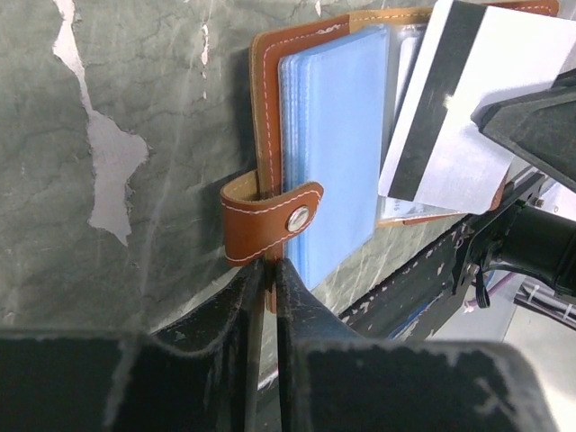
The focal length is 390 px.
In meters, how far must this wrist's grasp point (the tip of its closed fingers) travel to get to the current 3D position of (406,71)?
0.094

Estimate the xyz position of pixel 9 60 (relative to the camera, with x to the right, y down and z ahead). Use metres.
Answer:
(-0.060, -0.033, 0.082)

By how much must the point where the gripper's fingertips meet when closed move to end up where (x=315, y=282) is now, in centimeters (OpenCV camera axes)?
(1.8, 0.9, 1.1)

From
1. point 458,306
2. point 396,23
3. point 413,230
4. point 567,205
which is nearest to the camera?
point 396,23

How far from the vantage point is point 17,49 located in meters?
0.083

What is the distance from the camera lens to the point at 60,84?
0.297 ft

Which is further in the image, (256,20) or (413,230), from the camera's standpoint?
(413,230)

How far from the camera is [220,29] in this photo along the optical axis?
0.113 m

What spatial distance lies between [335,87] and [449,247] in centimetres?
24.8

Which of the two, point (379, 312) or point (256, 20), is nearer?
point (256, 20)

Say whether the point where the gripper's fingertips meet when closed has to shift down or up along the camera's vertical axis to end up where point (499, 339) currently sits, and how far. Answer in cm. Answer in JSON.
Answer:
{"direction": "down", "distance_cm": 22.8}

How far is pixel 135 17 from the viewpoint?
96 mm

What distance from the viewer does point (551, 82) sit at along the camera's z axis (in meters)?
0.154

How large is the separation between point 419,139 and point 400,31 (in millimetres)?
44

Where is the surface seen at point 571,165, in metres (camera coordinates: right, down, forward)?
(0.120, -0.021, 0.163)

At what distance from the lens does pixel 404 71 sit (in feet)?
0.514

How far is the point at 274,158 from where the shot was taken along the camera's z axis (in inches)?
4.89

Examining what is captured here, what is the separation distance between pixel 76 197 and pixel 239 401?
0.067 metres

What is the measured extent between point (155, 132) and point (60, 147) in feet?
0.082

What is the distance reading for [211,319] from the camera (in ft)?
0.284

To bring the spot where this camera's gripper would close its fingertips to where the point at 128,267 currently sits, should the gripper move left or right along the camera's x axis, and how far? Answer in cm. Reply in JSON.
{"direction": "left", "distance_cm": 4.3}

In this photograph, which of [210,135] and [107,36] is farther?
[210,135]

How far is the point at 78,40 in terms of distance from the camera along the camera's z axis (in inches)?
3.54

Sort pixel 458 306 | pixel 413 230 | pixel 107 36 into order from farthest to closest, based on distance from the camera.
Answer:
pixel 458 306
pixel 413 230
pixel 107 36

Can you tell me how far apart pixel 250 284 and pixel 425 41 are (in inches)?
4.39

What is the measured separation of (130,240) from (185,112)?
43 mm

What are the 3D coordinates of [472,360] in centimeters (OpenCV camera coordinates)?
(1.6, 1.2, 3.3)
